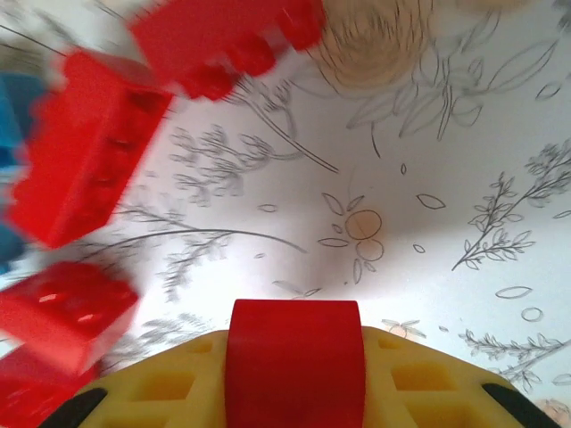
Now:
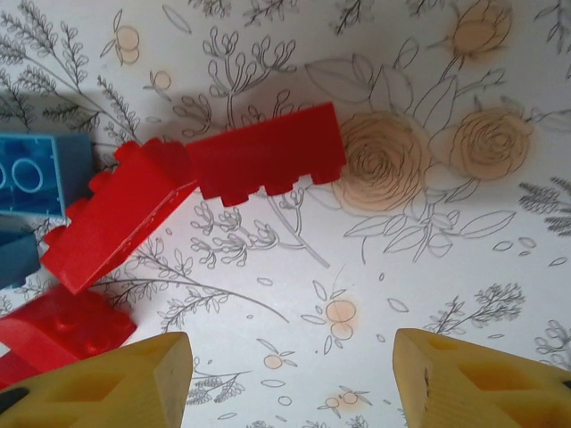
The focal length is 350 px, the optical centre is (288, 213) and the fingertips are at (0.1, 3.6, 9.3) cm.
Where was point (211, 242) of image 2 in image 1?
[197, 174]
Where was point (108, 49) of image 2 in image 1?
out of view
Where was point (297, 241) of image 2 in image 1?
[294, 148]
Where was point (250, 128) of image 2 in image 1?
out of view
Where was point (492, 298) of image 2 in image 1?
[549, 164]
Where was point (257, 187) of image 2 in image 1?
[218, 54]
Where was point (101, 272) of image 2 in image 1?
[79, 223]
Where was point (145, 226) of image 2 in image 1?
[116, 163]
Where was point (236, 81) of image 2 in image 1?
out of view
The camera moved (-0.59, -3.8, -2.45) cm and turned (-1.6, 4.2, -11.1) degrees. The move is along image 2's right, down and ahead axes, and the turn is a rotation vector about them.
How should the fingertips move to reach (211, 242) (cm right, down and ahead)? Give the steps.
Match in image 1: (197, 174)
Lens distortion: small
Corrected for the turn = (197, 174) rotated by (1.6, -4.2, 11.1) degrees = (179, 143)
Disparity in y = 143 − 242 = -99 px
Pixels from centre = 143 − 213 = -70 px
Depth = (focal length × move down − pixels from centre × move ahead) ÷ disparity = (350 × (-3.8) − (-70) × (-2.45)) ÷ (-99) = (-1330 − 171.5) ÷ (-99) = -1501.5 ÷ (-99) = 15.2 cm
Right of the camera = (x − centre x) × depth ÷ focal length = (211 − 288) × 15.2 ÷ 350 = -3.3 cm
Down from the camera = (y − centre y) × depth ÷ focal length = (242 − 213) × 15.2 ÷ 350 = 1.3 cm
Offset = (right, down, depth) − fingertips = (-3.3, 1.3, 15.2) − (0.1, 3.6, 9.3) = (-3.4, -2.3, 5.9) cm
Between the fingers? no
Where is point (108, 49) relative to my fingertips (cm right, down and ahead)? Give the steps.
Match in image 1: out of view, so can't triangulate
Depth by eye ≈ 13.7 cm
Right of the camera = (x − centre x) × depth ÷ focal length = (108 − 288) × 13.7 ÷ 350 = -7.0 cm
Down from the camera = (y − centre y) × depth ÷ focal length = (49 − 213) × 13.7 ÷ 350 = -6.4 cm
Offset = (right, down, depth) − fingertips = (-7.0, -6.4, 13.7) − (0.1, 3.6, 9.3) = (-7.1, -10.0, 4.4) cm
Between the fingers? no
